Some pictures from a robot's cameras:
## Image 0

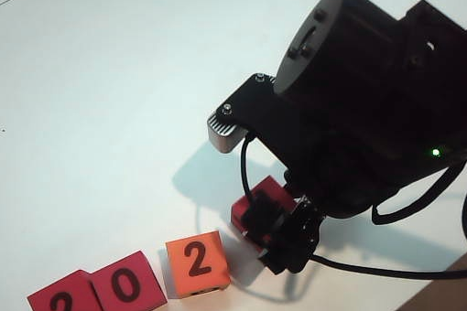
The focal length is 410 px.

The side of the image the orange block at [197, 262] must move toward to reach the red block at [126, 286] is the left.
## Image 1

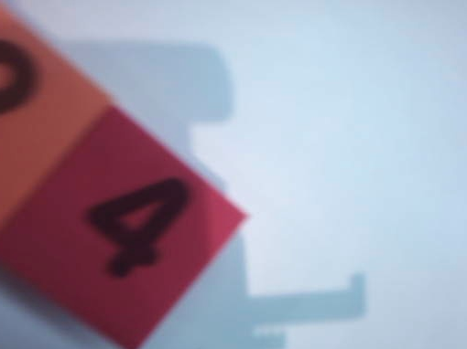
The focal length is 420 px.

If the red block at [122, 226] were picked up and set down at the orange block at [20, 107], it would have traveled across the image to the left.
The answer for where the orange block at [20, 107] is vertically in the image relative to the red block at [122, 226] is up.
